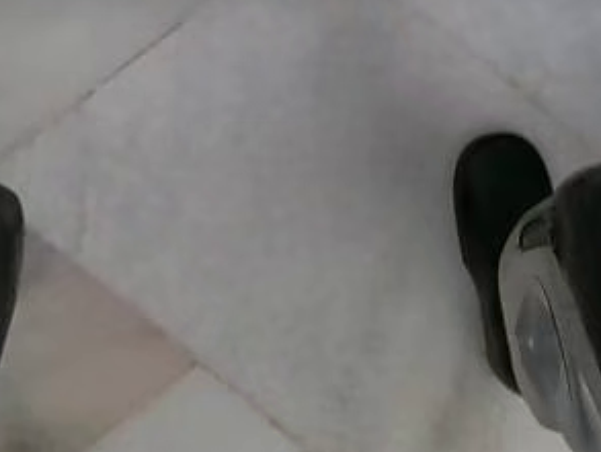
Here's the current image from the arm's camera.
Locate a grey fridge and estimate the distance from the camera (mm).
This image doesn't seem to have a grey fridge in it.
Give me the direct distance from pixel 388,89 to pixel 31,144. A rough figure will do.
284 mm
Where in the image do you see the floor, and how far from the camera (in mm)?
189,31, 626 mm
